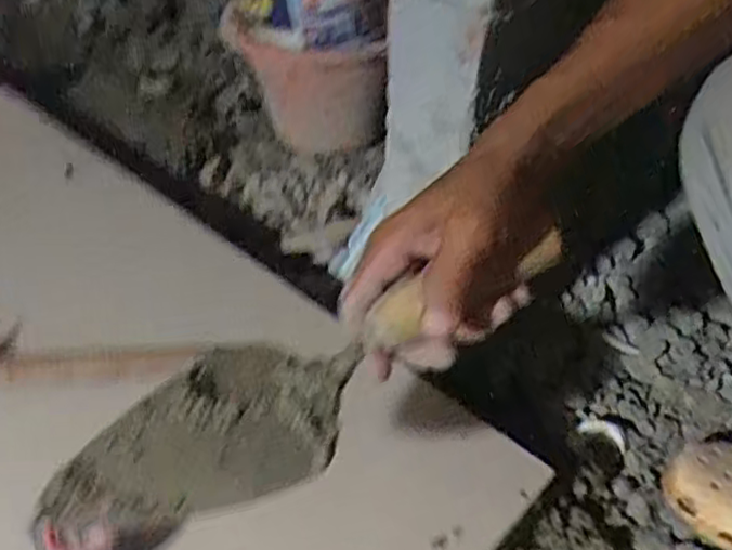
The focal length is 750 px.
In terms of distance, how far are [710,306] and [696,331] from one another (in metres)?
0.037

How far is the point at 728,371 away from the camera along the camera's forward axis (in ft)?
2.419

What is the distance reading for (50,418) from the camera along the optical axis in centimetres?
66.9

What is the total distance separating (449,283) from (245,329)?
428mm

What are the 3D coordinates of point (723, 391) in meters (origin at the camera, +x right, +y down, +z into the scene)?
(0.346, 0.113, 0.723)

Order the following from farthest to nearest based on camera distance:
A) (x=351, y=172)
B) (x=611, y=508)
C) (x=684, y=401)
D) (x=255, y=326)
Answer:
(x=351, y=172)
(x=255, y=326)
(x=684, y=401)
(x=611, y=508)

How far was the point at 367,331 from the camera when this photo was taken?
414 millimetres

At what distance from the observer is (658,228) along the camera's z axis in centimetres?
85.3

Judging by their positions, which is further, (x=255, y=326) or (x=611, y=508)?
(x=255, y=326)

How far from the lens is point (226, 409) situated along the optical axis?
41.1 centimetres

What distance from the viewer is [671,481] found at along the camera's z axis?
616 mm

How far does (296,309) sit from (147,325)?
0.156 m

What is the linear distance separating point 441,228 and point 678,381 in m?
0.434

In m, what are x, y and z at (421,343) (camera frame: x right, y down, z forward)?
(0.031, 0.039, 0.418)

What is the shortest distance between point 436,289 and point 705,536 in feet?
1.197

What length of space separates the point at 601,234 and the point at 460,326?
48.8cm

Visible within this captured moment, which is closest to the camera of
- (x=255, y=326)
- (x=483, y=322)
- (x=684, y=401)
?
(x=483, y=322)

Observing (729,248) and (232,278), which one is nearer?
(729,248)

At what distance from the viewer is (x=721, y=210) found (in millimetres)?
432

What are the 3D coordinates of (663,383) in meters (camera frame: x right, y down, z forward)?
(0.290, 0.106, 0.728)

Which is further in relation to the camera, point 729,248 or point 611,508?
point 611,508

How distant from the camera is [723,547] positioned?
0.591 meters

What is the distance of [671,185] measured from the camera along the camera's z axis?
857mm
